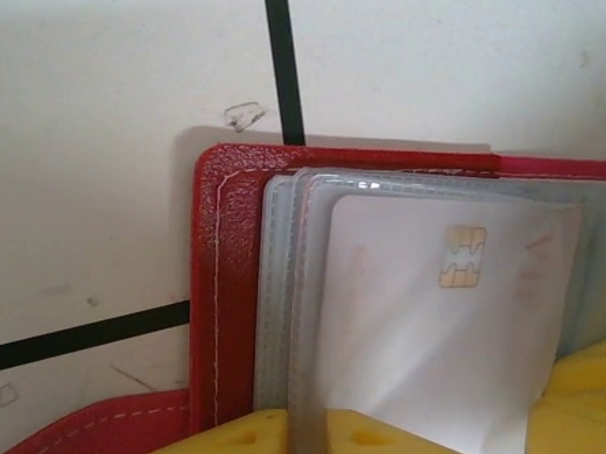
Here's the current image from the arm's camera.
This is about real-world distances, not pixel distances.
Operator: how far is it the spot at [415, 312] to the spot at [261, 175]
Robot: 36 millimetres
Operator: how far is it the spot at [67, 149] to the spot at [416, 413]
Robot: 74 millimetres
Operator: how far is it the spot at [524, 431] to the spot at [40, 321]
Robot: 93 millimetres
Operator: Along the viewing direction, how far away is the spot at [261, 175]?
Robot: 86 millimetres
